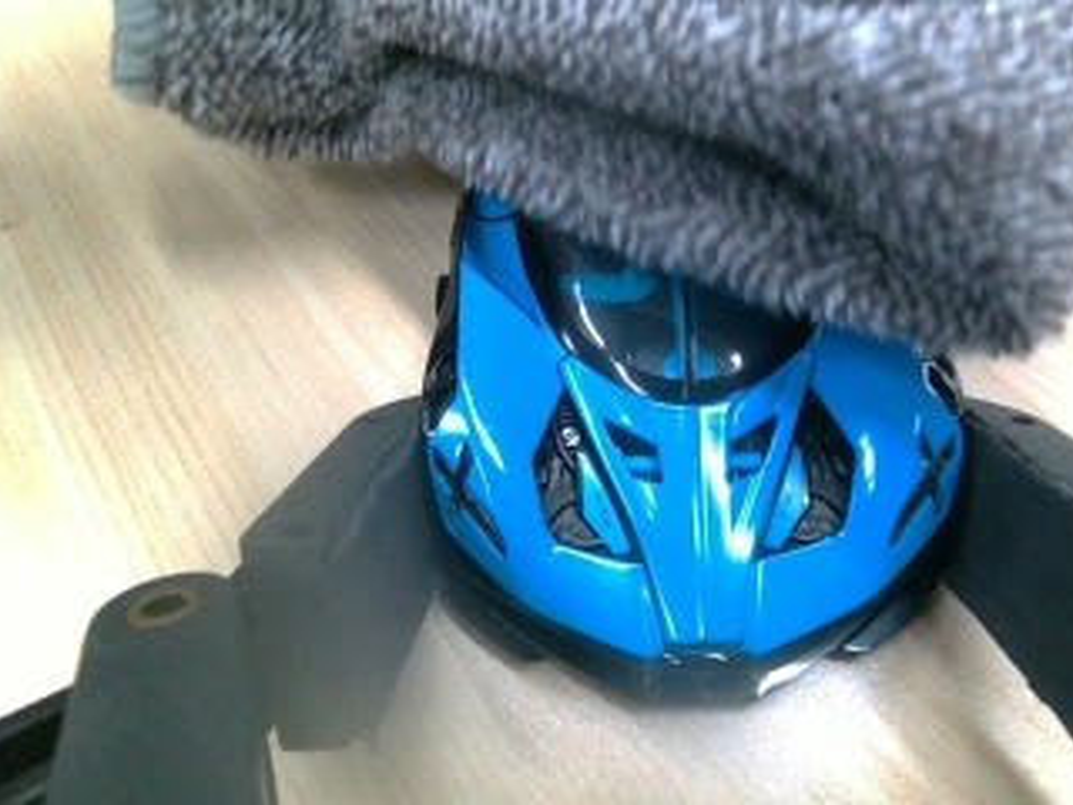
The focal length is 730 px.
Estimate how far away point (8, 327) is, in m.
0.126
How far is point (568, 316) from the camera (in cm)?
8.5
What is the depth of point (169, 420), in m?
0.117
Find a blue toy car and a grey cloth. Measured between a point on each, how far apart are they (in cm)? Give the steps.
Blue toy car: pixel (695, 451), depth ~ 7.8 cm
Grey cloth: pixel (833, 155), depth ~ 7.6 cm
Difference across the image ~ 3.4 cm
Depth difference = 7.8 - 7.6 = 0.2 cm
Straight-line distance = sqrt(difference across the image**2 + depth difference**2) = sqrt(3.4**2 + 0.2**2) = 3.4 cm
